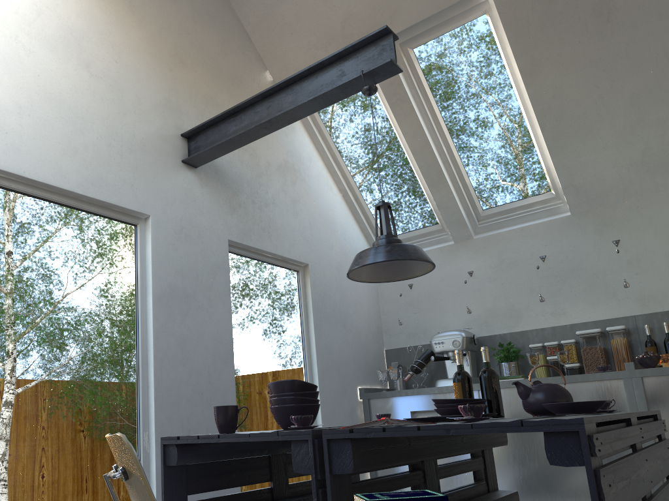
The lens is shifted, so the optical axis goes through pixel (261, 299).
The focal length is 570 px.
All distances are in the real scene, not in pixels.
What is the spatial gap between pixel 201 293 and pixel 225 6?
246cm

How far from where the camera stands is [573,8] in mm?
3753

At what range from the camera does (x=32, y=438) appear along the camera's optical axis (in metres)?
2.80

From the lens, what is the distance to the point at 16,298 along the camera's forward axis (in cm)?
287

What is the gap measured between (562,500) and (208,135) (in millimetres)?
3446

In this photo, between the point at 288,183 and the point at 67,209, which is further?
the point at 288,183

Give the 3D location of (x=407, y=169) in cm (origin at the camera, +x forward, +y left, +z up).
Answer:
(515, -131, 117)

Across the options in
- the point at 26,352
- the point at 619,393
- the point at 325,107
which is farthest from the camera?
the point at 619,393

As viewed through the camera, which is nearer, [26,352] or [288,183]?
[26,352]

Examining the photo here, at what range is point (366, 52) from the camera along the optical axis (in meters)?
3.05

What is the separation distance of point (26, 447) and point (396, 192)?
3919mm

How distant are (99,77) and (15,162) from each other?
87cm

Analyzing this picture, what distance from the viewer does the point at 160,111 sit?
3.78m

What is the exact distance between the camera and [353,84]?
10.1 feet

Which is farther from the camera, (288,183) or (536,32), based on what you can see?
(288,183)

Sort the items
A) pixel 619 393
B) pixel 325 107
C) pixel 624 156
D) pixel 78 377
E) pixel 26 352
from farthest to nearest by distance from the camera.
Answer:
1. pixel 624 156
2. pixel 619 393
3. pixel 325 107
4. pixel 78 377
5. pixel 26 352

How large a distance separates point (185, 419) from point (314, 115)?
3.08 m

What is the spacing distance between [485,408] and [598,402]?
17.5 inches

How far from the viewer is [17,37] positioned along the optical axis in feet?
10.0

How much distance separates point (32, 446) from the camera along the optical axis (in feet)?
9.17

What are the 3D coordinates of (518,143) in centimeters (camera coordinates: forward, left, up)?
(461, -207, 126)

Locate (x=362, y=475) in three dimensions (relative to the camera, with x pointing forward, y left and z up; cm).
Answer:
(483, -81, -149)

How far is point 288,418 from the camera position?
243 centimetres
